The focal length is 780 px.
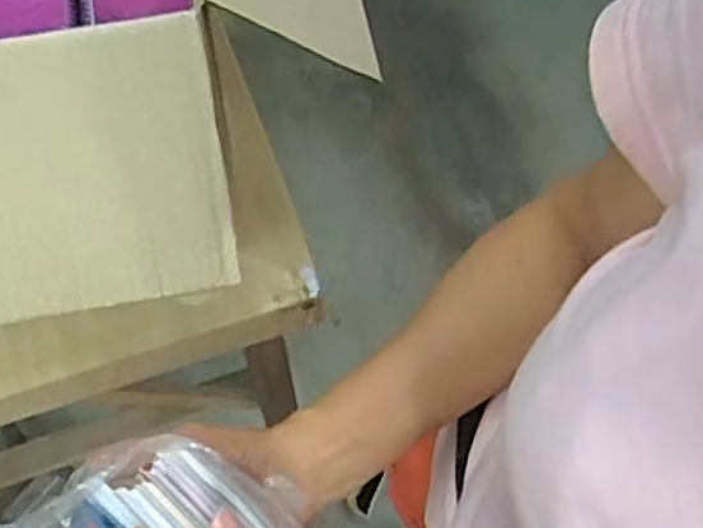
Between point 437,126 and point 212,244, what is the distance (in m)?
1.70

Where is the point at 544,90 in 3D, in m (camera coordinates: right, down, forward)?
(0.513, -0.461, 2.083)

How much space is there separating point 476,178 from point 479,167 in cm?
3.2

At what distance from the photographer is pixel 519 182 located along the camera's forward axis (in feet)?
7.07

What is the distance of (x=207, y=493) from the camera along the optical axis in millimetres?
332

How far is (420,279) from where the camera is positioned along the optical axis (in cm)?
211.4

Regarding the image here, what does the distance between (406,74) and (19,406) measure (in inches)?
61.22

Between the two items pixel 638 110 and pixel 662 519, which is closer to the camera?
pixel 662 519

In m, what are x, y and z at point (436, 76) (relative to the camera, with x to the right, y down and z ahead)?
(0.219, -0.485, 2.018)

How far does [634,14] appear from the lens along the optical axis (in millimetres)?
294

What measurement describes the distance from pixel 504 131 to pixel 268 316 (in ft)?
5.17

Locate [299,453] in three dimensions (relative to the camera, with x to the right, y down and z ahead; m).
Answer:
(-0.030, 0.107, 0.443)

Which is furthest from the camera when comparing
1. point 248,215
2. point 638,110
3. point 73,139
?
point 248,215

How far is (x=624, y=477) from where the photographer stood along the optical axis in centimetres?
23.7

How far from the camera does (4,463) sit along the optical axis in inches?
47.91

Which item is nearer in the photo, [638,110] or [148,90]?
[638,110]

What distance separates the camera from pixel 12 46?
365mm

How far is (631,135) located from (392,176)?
1758 millimetres

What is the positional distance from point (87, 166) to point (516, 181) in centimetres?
187.5

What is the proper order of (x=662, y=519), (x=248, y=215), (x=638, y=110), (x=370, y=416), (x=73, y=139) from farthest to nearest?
1. (x=248, y=215)
2. (x=370, y=416)
3. (x=73, y=139)
4. (x=638, y=110)
5. (x=662, y=519)

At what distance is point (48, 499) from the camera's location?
1.38 meters

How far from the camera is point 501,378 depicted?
0.44m
